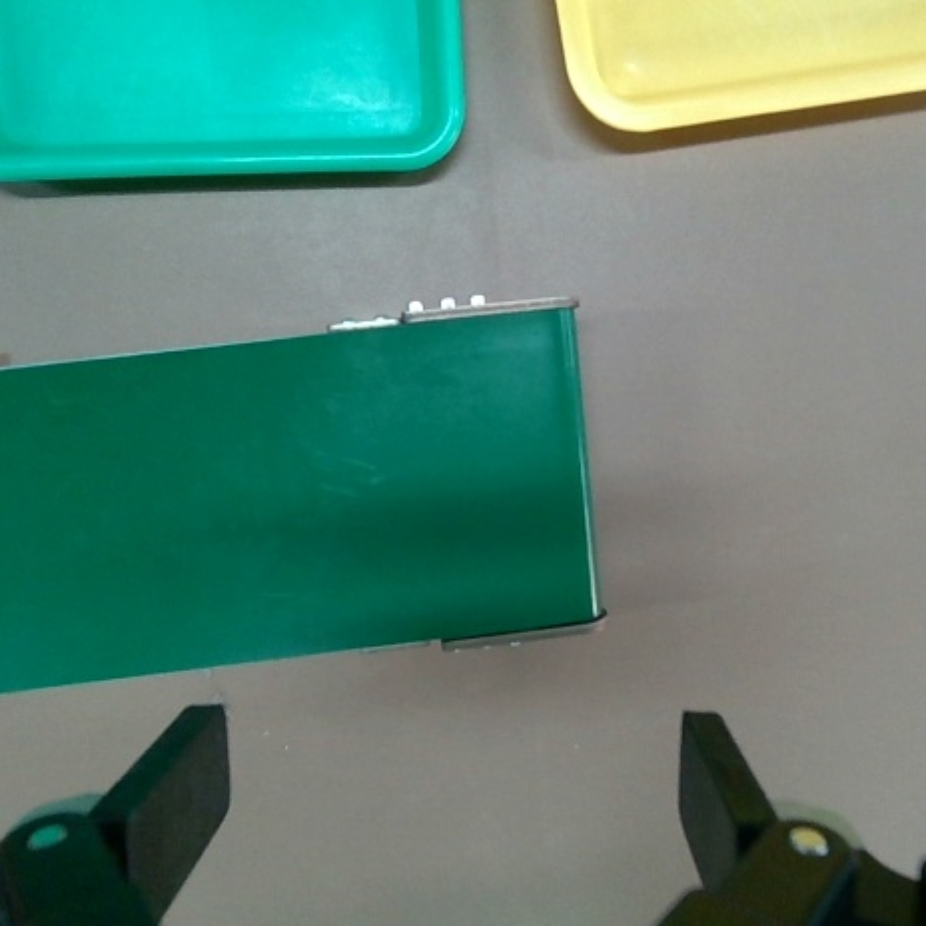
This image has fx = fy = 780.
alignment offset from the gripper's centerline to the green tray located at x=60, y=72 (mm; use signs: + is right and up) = (-214, 223)
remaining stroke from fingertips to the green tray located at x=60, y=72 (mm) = 251
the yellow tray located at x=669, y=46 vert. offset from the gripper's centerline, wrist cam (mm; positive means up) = 242
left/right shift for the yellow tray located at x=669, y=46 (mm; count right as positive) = 96
